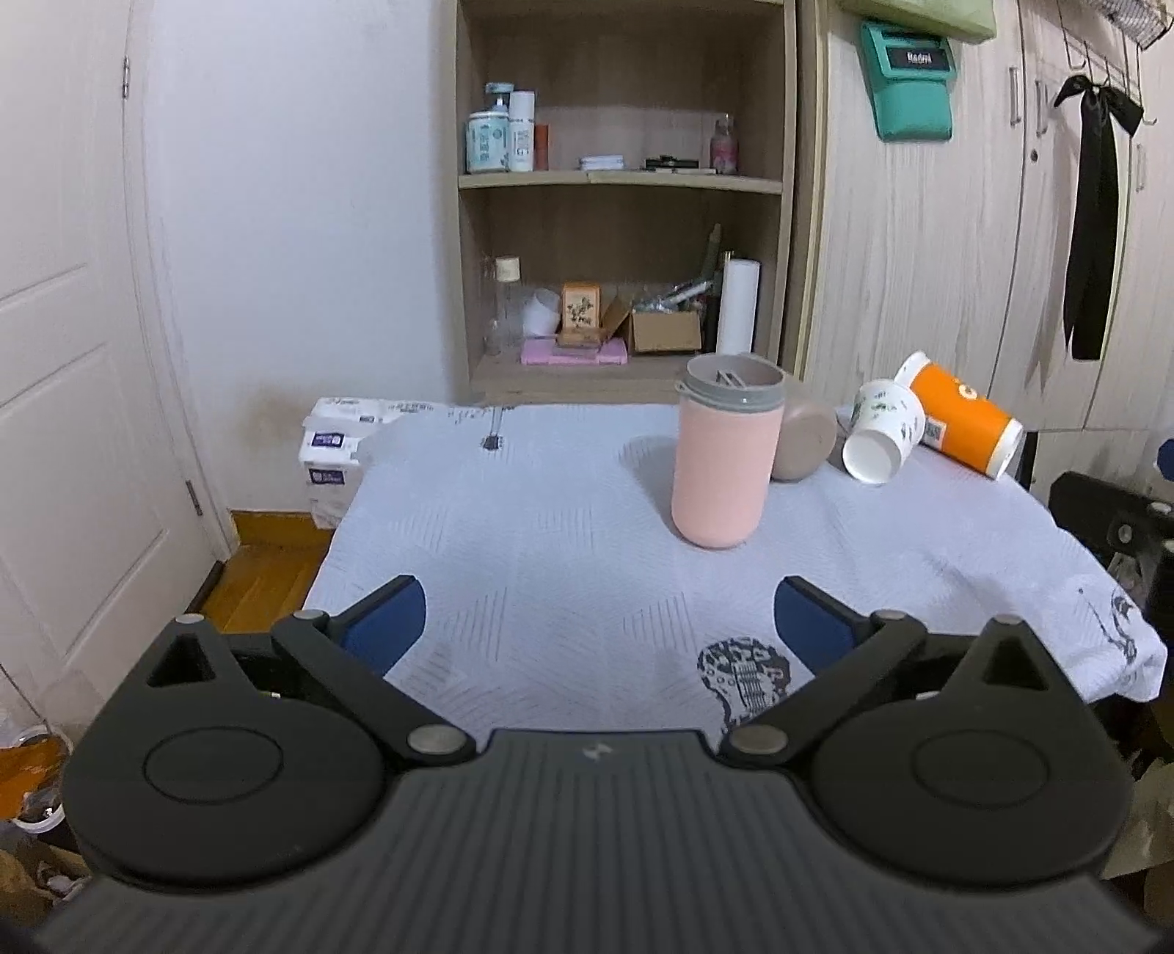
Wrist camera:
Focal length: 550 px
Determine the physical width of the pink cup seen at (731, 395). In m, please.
0.059m
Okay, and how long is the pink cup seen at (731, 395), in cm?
12.1cm
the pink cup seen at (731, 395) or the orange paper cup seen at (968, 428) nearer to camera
the pink cup
